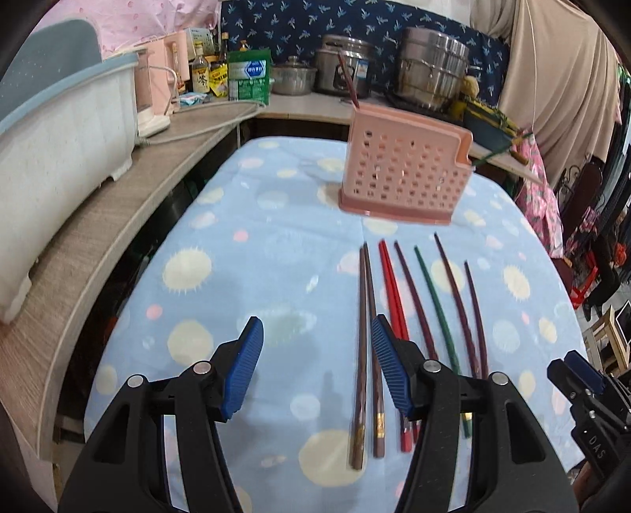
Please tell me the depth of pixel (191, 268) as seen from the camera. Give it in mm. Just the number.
251
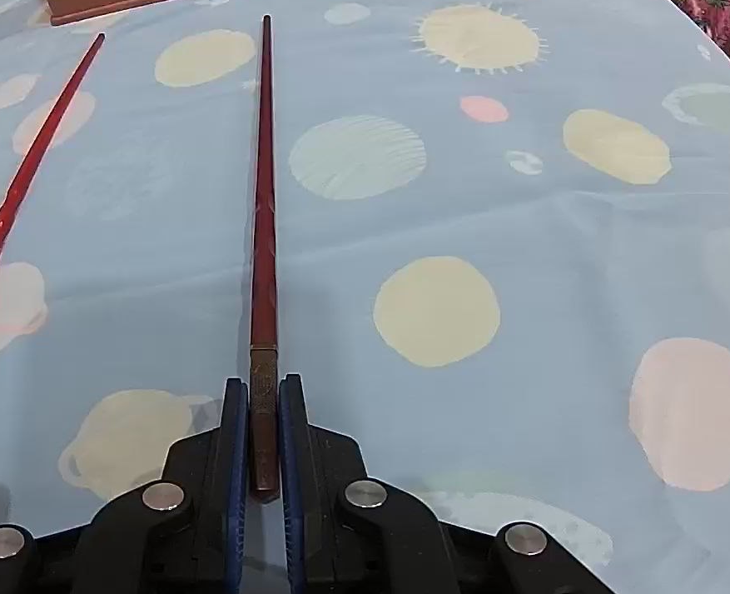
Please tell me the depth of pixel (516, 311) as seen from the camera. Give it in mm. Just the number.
143
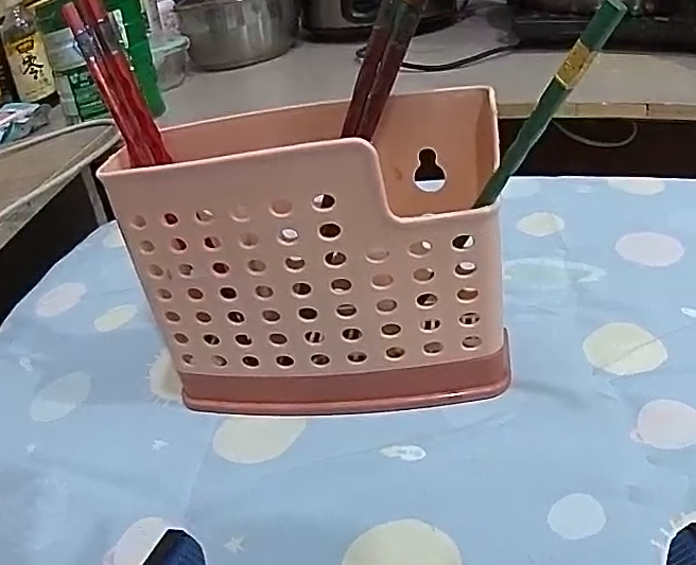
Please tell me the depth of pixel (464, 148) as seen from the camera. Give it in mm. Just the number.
319
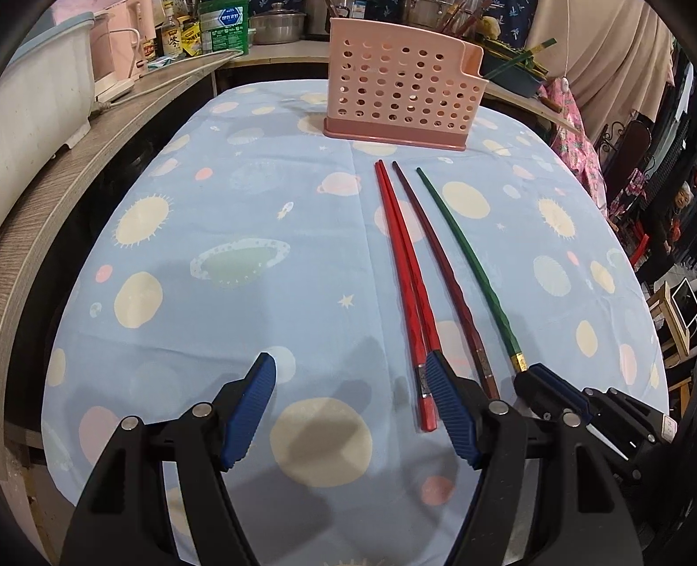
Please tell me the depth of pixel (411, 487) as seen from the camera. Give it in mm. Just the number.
114
